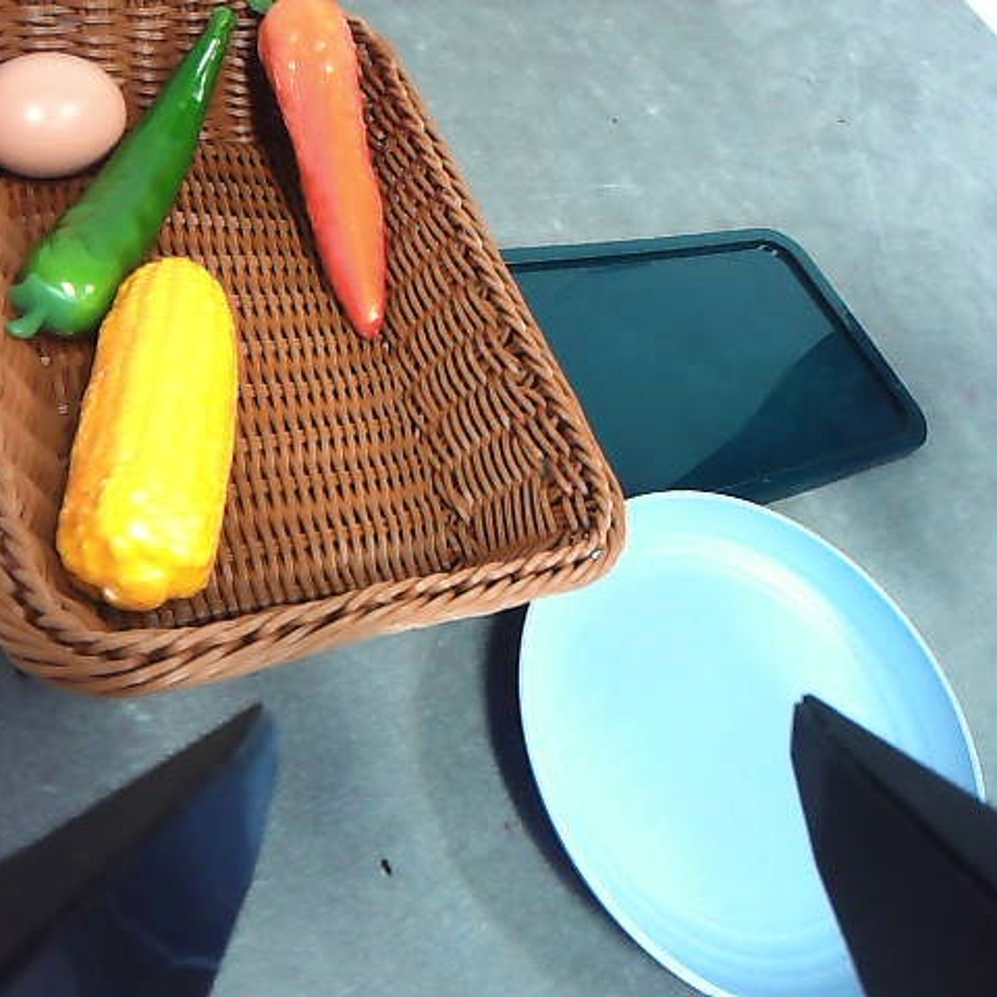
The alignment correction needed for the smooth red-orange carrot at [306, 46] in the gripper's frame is 96 mm to the left and 109 mm up.
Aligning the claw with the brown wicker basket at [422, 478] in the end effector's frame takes 47 mm to the left and 53 mm down.
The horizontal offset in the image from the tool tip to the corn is 114 mm to the left.
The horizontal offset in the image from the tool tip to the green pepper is 154 mm to the left.
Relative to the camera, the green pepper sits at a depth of 334 mm.
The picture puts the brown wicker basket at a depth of 378 mm.
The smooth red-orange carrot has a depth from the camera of 388 mm.
